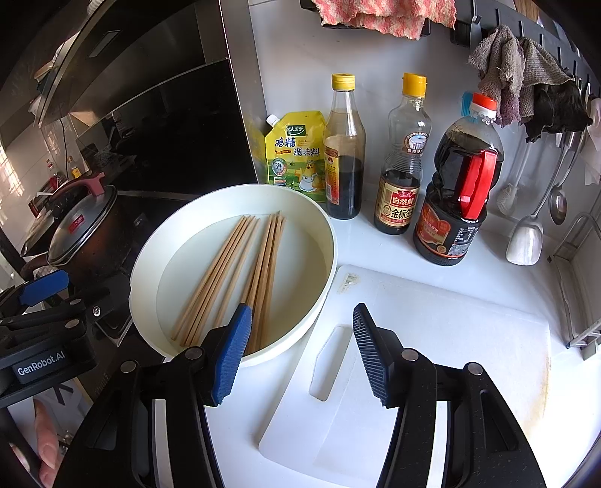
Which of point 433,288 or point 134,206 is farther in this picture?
point 134,206

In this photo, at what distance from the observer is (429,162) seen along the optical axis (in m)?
0.331

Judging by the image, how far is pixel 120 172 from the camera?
547 mm

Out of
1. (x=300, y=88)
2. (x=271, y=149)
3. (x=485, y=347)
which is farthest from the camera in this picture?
(x=271, y=149)

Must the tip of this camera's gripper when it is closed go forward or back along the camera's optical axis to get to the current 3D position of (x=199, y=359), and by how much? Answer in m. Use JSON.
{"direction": "back", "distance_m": 0.060}

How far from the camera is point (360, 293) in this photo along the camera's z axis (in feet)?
0.964

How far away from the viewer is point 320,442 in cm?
18.2

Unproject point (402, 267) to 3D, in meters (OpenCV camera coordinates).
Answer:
(0.153, 0.016, 0.329)

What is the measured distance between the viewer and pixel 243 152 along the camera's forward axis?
1.206 ft

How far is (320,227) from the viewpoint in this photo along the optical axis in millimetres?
315

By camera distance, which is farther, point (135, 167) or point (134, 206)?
point (134, 206)

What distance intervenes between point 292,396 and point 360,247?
0.241m

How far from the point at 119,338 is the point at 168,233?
0.666 ft

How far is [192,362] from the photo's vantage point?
0.221 ft

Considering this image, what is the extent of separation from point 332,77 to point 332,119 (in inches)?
2.50

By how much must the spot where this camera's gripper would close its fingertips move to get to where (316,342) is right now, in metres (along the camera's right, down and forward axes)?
(0.016, 0.065, 0.130)

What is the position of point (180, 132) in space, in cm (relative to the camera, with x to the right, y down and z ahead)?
(-24.1, -24.6, 36.6)

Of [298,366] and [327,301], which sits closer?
[298,366]

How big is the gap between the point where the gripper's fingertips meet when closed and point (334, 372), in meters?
0.144

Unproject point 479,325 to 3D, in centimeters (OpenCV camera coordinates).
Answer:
(24.0, 9.4, 23.4)

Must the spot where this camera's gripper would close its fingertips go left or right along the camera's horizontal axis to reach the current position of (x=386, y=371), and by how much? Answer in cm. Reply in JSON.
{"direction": "right", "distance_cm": 2.7}

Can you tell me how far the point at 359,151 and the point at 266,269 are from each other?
0.214 meters

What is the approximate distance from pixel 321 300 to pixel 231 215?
25.5 cm

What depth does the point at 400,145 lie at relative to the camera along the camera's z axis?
258 millimetres

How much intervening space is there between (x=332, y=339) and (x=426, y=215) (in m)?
0.216

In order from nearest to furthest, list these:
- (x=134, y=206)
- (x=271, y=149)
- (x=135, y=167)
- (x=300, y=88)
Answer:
1. (x=300, y=88)
2. (x=271, y=149)
3. (x=135, y=167)
4. (x=134, y=206)

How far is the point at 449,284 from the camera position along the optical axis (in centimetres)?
29.8
